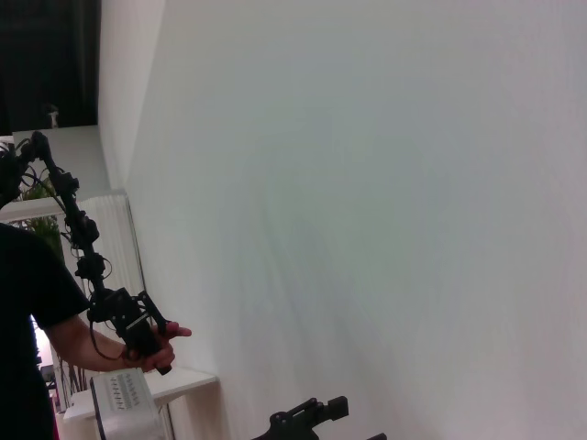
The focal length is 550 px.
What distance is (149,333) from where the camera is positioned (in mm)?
1235

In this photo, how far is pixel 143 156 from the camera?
84.20 inches

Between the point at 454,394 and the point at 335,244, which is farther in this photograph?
the point at 335,244

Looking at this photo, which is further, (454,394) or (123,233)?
(123,233)

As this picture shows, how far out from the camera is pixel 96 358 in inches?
48.59

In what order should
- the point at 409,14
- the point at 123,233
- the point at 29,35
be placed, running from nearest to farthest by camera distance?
the point at 409,14, the point at 123,233, the point at 29,35

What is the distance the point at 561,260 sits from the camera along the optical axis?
19.86 inches

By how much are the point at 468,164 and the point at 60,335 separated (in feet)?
3.273

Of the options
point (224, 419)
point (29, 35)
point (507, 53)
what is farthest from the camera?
point (29, 35)

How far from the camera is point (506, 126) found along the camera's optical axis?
0.539 metres

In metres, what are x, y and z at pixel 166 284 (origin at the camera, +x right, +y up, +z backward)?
(-0.492, -0.233, -2.053)

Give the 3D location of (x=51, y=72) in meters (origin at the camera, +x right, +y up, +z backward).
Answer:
(-1.647, 0.989, -3.726)

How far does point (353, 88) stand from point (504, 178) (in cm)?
28.0

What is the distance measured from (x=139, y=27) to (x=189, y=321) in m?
0.988

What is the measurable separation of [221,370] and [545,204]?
116.5 cm

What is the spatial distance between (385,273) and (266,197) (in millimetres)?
390

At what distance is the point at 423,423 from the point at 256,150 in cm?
59.4

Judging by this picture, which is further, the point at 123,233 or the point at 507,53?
the point at 123,233

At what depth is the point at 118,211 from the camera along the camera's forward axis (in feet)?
9.252

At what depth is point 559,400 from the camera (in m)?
0.526

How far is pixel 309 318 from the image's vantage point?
97.3 centimetres

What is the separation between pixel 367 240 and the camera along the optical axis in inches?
30.54

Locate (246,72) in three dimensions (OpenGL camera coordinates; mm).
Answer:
(-104, 288, -1076)
